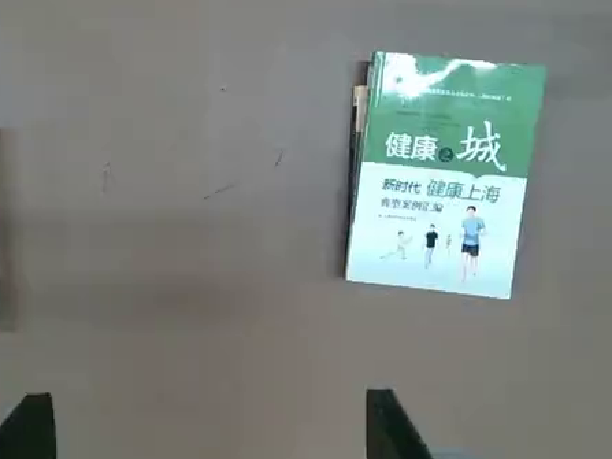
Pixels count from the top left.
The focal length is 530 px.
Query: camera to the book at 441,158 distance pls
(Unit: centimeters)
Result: about 54.4 cm
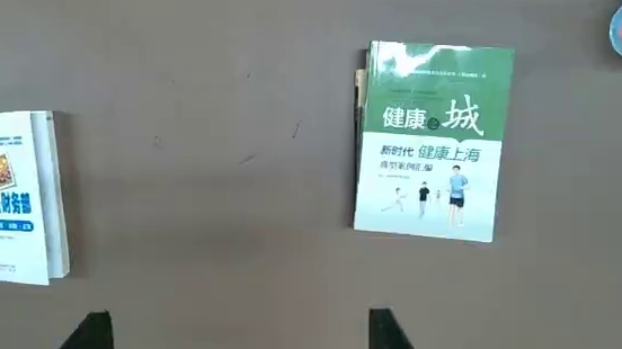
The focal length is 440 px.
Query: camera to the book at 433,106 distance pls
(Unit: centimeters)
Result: about 53.7 cm
